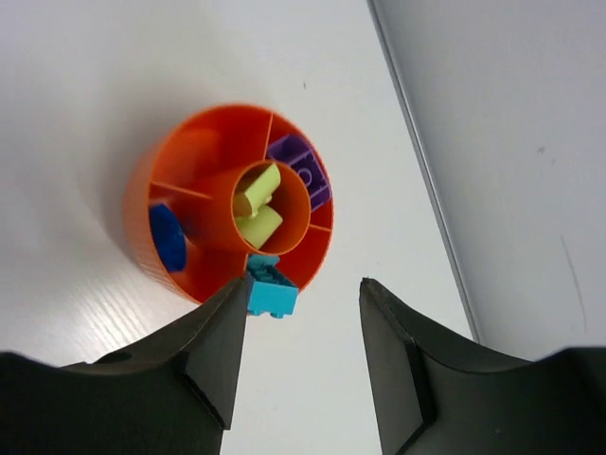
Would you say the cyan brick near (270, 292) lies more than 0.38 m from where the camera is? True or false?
false
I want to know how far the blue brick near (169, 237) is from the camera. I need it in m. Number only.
0.273
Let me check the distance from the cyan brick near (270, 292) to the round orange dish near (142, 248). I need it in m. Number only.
0.089
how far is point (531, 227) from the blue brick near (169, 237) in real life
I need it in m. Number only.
0.494
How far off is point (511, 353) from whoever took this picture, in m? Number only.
0.673
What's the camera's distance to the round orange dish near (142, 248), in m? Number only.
0.243
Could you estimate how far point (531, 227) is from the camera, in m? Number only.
0.530
